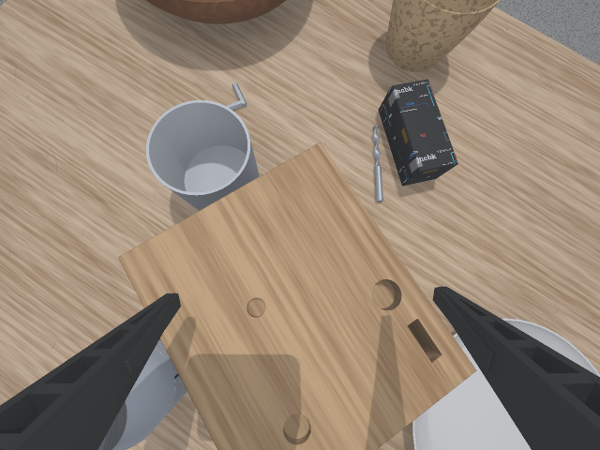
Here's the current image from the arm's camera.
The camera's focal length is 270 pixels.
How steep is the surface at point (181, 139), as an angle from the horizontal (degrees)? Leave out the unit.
90
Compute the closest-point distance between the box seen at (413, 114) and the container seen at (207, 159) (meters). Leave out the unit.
0.117
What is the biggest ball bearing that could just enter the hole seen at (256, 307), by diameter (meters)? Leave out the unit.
0.010
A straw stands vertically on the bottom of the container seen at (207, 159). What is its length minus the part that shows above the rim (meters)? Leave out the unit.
0.056
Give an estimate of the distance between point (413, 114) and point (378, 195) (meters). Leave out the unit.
0.067
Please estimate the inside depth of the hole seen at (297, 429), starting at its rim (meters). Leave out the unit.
0.005
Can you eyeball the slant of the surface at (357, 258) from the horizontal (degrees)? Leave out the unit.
0
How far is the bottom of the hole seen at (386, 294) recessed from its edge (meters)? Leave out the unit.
0.009
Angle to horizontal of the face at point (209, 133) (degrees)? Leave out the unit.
89
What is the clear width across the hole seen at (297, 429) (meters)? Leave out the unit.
0.013
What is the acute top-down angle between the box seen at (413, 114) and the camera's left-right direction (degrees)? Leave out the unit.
77
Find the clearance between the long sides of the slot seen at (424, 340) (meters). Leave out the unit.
0.007
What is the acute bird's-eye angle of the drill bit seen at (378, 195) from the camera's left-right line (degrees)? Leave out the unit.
90
